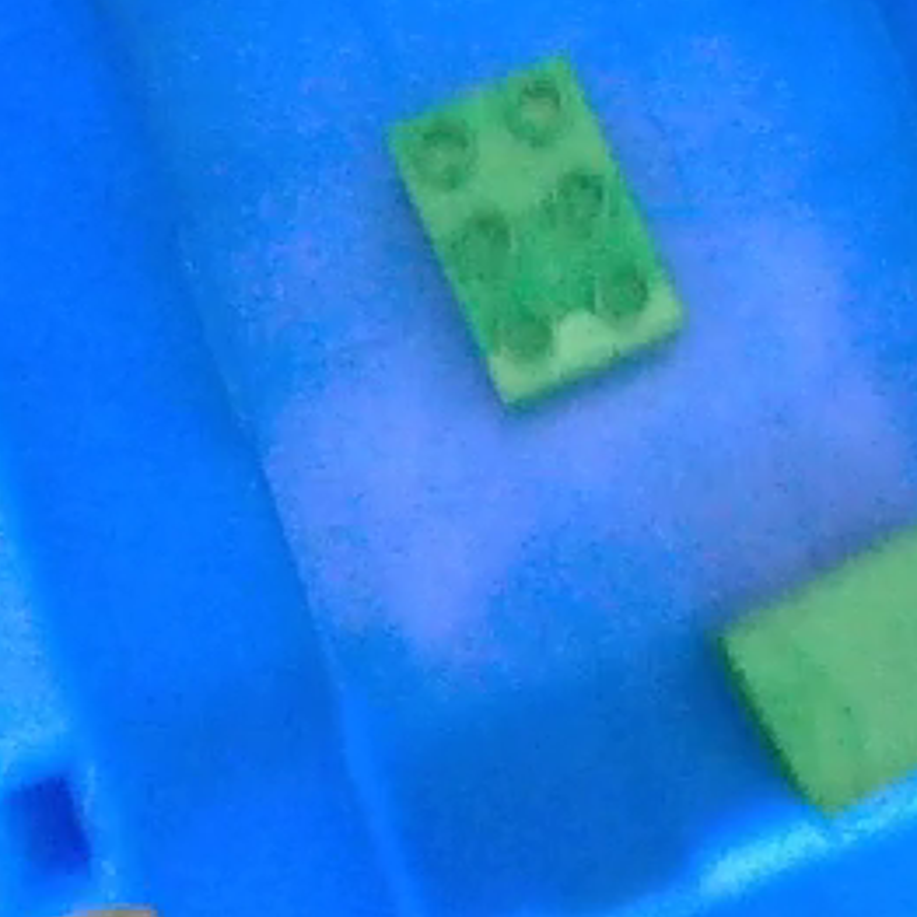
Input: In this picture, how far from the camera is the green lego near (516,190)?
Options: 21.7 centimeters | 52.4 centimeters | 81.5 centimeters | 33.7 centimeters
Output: 21.7 centimeters
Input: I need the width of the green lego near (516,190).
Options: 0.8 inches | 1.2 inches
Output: 1.2 inches
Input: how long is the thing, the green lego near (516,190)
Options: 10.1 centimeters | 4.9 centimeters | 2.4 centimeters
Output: 4.9 centimeters
